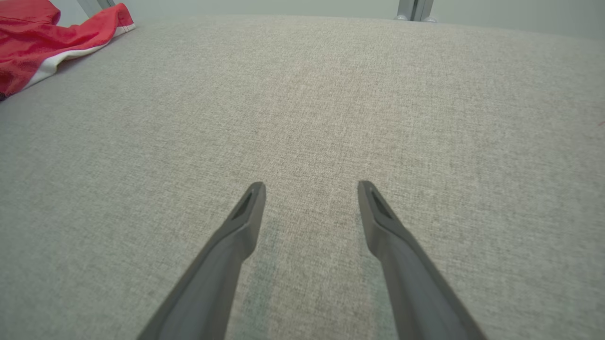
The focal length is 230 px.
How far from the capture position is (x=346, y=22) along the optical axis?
10.58 inches

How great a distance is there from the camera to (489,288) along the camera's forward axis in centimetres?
9.7

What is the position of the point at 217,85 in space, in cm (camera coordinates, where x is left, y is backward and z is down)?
(7.4, -20.3, -7.3)

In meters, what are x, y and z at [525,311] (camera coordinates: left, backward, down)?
(-0.093, -0.091, 0.059)

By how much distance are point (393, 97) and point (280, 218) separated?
0.120 meters

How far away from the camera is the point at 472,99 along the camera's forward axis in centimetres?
16.2

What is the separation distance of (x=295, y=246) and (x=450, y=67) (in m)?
0.188

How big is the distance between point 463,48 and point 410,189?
172mm

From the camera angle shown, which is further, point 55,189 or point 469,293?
point 55,189

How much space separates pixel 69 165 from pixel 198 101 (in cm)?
10.8

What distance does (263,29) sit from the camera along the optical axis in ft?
0.886

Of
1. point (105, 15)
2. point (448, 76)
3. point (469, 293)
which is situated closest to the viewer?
point (469, 293)

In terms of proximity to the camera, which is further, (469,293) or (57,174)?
(57,174)

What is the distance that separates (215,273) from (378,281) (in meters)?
0.073

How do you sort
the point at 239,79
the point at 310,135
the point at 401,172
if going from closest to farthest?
the point at 401,172
the point at 310,135
the point at 239,79

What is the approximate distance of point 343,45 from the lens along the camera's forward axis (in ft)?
0.737

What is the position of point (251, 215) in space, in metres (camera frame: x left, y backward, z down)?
(0.019, -0.086, 0.017)

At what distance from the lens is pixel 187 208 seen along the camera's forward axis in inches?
5.37

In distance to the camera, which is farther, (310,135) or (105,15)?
(105,15)

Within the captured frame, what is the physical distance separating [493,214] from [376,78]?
125 millimetres

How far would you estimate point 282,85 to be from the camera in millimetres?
192

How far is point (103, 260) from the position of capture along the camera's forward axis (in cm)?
12.6

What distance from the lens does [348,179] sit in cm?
13.4
